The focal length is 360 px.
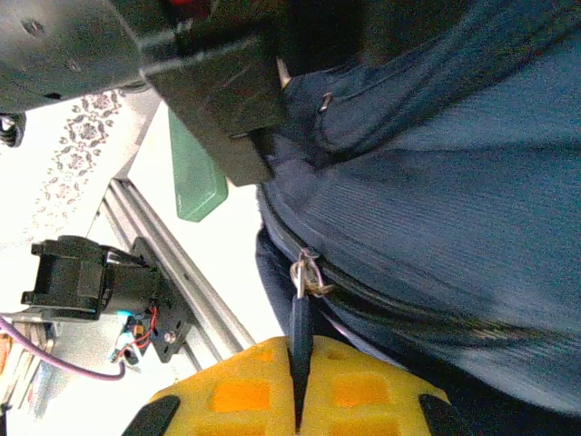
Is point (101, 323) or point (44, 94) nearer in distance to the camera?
point (44, 94)

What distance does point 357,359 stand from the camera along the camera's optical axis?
77 mm

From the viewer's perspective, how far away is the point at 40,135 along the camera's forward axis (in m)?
0.59

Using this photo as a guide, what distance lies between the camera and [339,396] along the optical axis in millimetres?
71

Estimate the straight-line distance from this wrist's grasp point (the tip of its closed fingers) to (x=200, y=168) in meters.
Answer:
0.36

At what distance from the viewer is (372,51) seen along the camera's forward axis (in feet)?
0.27

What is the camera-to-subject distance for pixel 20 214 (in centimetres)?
62.0

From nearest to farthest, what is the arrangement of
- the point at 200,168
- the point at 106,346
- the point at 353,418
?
the point at 353,418 < the point at 200,168 < the point at 106,346

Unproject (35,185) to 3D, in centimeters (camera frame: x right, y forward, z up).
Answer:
(-44.4, 61.5, 6.3)

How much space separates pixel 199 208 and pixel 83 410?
0.39m

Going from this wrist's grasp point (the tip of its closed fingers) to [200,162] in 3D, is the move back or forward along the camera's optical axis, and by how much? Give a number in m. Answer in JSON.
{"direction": "forward", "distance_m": 0.331}

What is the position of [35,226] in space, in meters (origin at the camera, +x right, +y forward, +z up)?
(-0.463, 0.642, -0.009)

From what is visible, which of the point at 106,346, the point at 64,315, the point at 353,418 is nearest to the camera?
the point at 353,418

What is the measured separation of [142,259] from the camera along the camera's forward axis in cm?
49.3

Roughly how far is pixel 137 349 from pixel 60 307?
0.14 meters

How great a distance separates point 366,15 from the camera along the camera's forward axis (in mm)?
76

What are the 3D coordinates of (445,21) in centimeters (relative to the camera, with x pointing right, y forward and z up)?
(3.2, 7.4, 4.2)

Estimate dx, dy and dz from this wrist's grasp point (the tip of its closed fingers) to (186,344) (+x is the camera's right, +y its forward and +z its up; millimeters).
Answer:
(-118, 308, -103)

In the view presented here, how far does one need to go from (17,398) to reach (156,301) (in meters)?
0.44

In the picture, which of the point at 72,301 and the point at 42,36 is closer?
the point at 42,36

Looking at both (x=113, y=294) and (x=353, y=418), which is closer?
(x=353, y=418)

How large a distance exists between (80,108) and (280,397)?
2.247ft

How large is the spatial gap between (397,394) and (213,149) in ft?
0.19

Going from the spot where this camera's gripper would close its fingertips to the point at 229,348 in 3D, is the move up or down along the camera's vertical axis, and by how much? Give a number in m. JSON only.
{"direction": "down", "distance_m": 0.090}

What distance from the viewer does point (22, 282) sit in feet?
1.09

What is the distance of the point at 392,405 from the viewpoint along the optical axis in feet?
0.20

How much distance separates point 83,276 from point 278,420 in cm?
38.1
